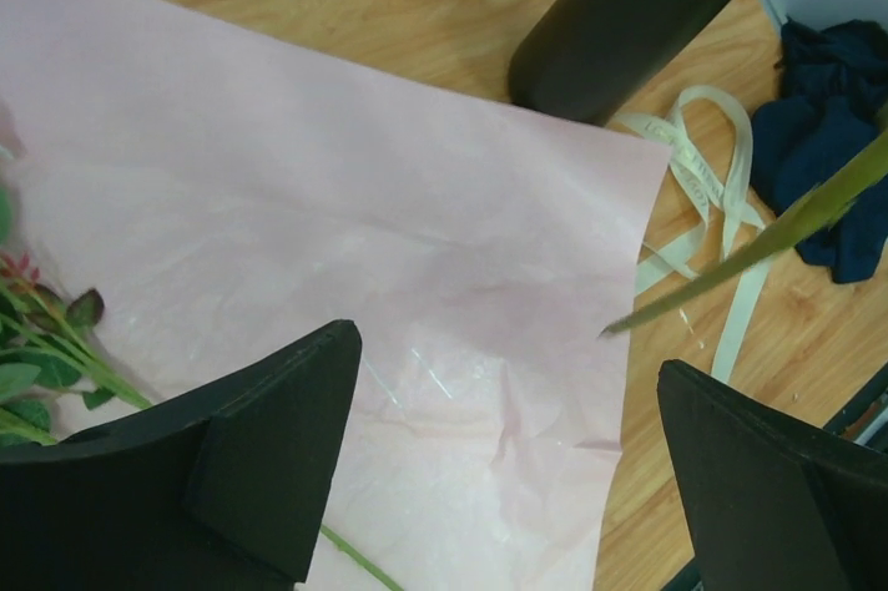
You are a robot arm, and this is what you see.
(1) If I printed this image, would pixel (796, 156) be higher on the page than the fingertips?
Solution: Yes
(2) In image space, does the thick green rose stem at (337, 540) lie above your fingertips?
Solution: No
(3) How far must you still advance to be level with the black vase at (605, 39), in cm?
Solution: ~27.2 cm
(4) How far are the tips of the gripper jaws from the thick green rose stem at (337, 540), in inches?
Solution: ~11.4 in
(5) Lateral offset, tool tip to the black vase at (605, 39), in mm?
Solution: Right by 62 mm
